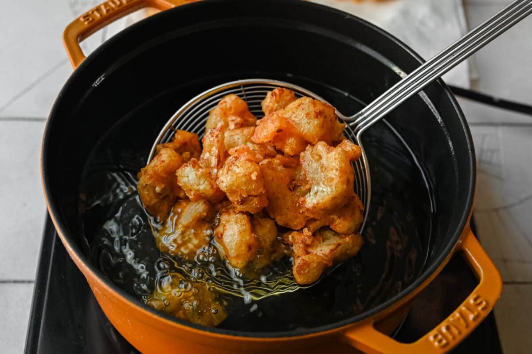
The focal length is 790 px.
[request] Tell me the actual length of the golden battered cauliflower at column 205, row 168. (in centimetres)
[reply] About 4.5 centimetres.
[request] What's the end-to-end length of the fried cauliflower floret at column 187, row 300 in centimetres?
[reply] My estimate is 4.1 centimetres.
